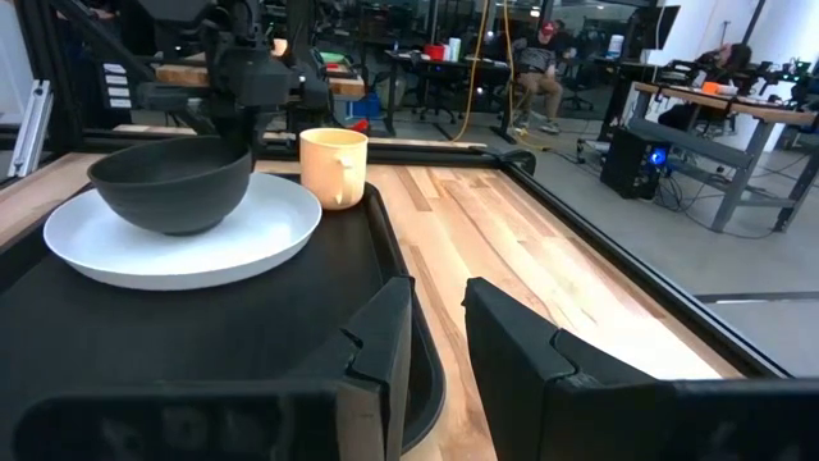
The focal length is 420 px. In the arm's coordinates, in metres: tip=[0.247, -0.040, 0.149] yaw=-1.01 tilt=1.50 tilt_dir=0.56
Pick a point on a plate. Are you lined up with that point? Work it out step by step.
Plate: at (275, 224)
Spot straight below the gripper: below the picture
Gap right in the picture ≈ -0.151 m
Gap up in the picture ≈ 0.338 m
Picture right, in the arm's axes = (cos(yaw), sin(yaw)) = (cos(-1.01), sin(-1.01)) = (0.532, -0.847)
Picture up, in the arm's axes = (-sin(yaw), cos(yaw)) = (0.847, 0.532)
Move = gap right × picture right + gap up × picture up = -0.151 × (0.532, -0.847) + 0.338 × (0.847, 0.532) = (0.206, 0.308) m
Target = tip + move = (0.247, -0.040) + (0.206, 0.308) = (0.453, 0.268) m
Distance to move = √(0.206² + 0.308²) = 0.371 m
Lined up (within 0.02 m)? 0.371 ≥ 0.02, so no
